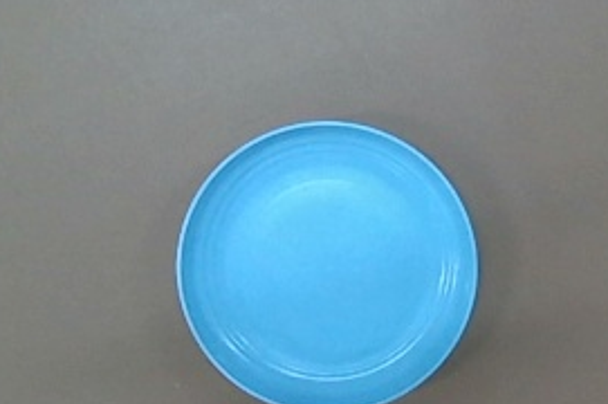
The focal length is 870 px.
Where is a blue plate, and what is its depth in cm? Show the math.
Position in the image: (326, 241)
Endpoints: (178, 268), (476, 268)
Size in the image = 476 - 178 = 298 px
Actual size ≈ 19.7 cm
Distance from the camera = focal length * actual size / size in the image = 870 * 19.7 / 298 = 57.5 cm
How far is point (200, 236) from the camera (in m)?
0.57
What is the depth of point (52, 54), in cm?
55.6
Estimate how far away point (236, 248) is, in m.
0.58
